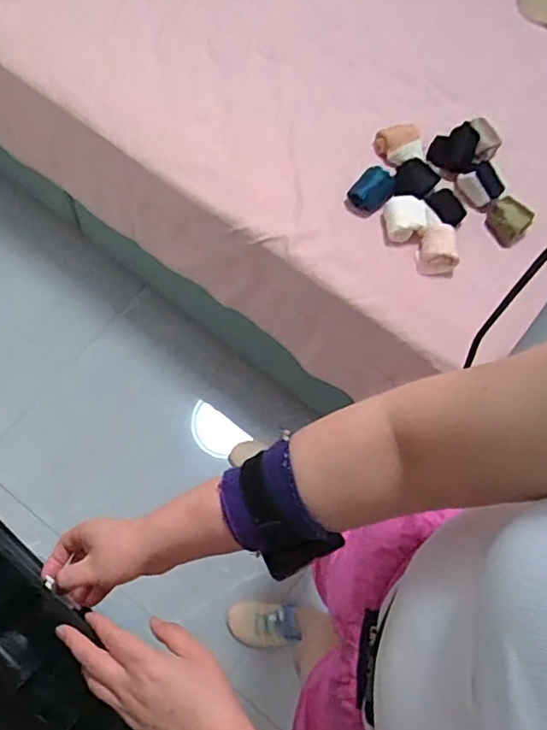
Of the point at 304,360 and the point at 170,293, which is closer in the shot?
the point at 304,360

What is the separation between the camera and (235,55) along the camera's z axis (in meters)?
1.082

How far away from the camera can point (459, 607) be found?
39.4cm

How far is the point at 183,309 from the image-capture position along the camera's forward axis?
1380mm

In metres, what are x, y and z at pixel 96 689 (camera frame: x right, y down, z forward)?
(-0.141, 0.258, 0.410)

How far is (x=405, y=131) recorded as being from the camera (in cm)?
103.5

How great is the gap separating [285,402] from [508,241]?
0.647 metres

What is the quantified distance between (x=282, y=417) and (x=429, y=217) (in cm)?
68.2

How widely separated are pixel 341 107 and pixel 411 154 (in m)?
0.152

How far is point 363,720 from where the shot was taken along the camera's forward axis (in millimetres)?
441

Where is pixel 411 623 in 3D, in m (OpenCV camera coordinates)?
(0.095, 0.183, 0.397)

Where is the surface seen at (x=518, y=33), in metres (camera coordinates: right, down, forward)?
(0.434, -0.597, 1.160)

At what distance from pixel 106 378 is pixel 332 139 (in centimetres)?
79.2

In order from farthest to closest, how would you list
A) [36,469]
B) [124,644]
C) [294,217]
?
[36,469] → [294,217] → [124,644]

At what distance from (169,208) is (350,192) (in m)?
0.331

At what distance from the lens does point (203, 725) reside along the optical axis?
1.239 feet

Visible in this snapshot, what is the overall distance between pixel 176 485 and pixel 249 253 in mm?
721

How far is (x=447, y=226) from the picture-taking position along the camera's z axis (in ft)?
3.249

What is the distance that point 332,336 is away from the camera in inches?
42.41

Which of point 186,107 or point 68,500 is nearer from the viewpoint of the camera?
point 186,107

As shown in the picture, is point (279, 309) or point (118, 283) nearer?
point (279, 309)

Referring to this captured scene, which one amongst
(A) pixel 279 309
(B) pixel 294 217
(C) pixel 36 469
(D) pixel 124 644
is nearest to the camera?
(D) pixel 124 644

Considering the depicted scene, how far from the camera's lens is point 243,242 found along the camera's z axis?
1.029 metres
